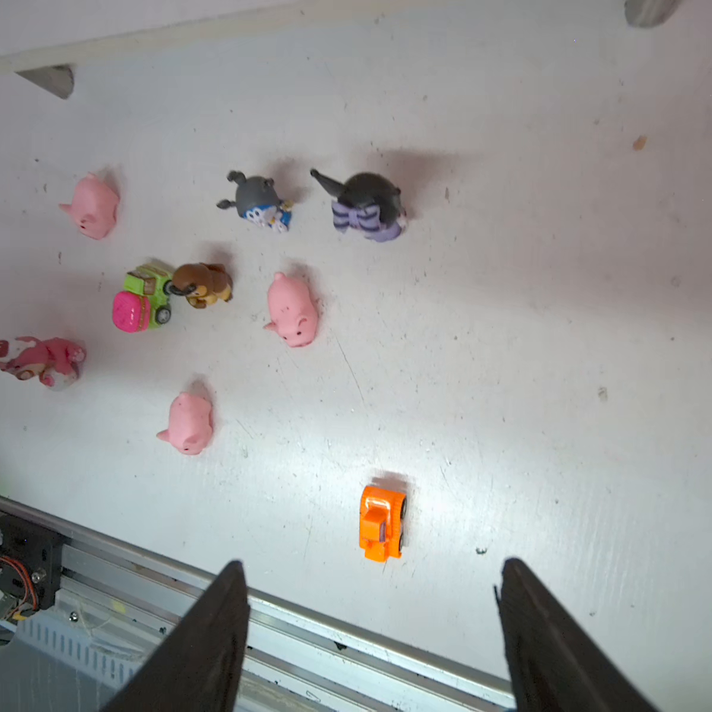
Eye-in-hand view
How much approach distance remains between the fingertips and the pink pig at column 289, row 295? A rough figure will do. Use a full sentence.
For the fingertips to be even with the pink pig at column 289, row 295, the arm must advance 21cm.
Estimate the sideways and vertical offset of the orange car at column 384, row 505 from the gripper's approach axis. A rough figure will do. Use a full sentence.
To center the orange car at column 384, row 505 on the tool axis, the gripper moves 1cm to the right and 12cm down.
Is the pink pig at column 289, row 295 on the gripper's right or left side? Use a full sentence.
For alignment with the pink pig at column 289, row 295, the direction of travel is left.
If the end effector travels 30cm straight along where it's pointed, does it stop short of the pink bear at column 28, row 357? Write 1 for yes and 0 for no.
0
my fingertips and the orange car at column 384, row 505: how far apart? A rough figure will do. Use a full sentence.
The distance from the fingertips to the orange car at column 384, row 505 is 18cm.
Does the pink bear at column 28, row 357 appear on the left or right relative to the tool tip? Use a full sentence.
Horizontally, the pink bear at column 28, row 357 is offset from the gripper to the left.
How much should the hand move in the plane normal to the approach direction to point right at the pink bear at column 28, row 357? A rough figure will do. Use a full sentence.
The sideways and vertical offset from the gripper's axis to the pink bear at column 28, row 357 is 29cm to the left and 6cm down.
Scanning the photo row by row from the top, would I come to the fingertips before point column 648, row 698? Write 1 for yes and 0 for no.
1.
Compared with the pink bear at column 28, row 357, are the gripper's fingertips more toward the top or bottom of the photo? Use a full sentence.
The gripper's fingertips are nearer the bottom of the photo than the pink bear at column 28, row 357.
